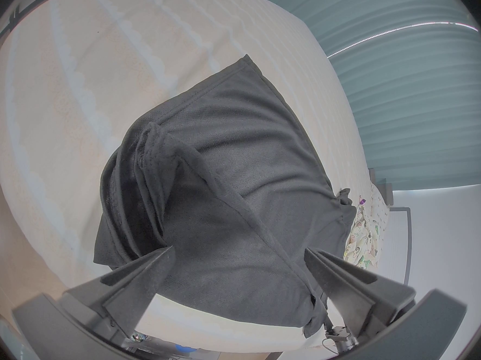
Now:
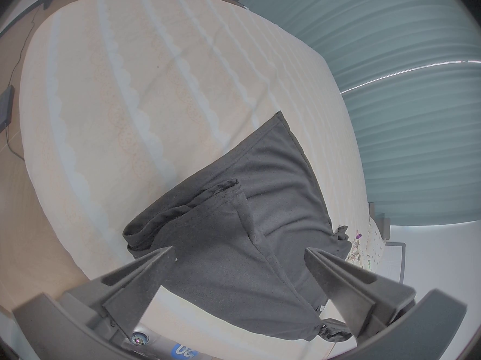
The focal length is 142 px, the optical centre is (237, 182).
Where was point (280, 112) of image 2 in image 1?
[246, 56]
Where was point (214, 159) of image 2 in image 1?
[158, 104]
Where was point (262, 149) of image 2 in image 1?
[226, 92]
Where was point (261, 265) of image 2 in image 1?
[242, 236]
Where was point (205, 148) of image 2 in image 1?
[146, 94]
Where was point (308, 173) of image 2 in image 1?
[294, 124]
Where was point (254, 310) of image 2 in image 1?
[243, 294]
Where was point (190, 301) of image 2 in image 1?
hidden
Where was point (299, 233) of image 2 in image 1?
[292, 194]
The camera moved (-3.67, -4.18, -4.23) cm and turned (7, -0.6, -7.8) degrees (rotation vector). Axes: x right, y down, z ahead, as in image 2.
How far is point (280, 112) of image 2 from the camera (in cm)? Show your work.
Same point in image 1: (246, 56)
Lens distortion: too large to triangulate
Depth by eye ≈ 25.0 cm
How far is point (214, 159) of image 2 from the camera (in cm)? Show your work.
Same point in image 1: (158, 104)
Lens distortion: too large to triangulate
Depth by eye ≈ 16.4 cm
